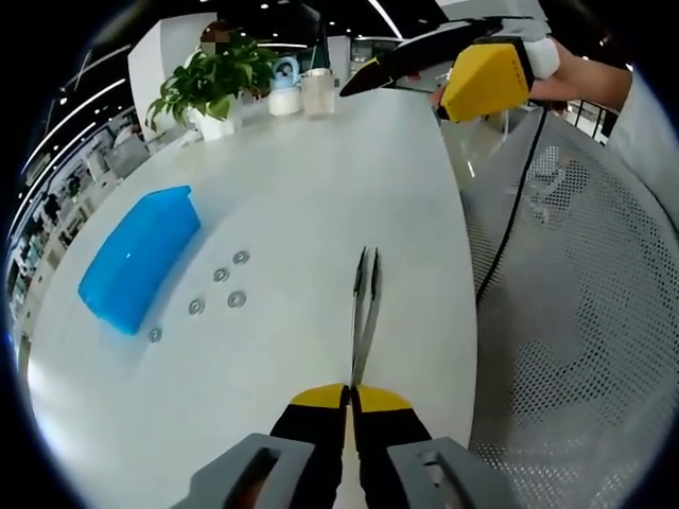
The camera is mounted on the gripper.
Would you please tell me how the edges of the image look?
Dark and rounded, with fisheye distortion.
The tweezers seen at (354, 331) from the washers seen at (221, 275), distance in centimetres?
approx. 13.4 centimeters
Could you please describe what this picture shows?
A gripper with yellow-tipped jaws holds a pair of metal tweezers over a white table with small metal rings, a blue object, a potted plant and some containers on it, while a person at the right holds another yellow and black device.
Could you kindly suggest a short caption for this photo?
A gripper holding tweezers above a white table with small metal rings.
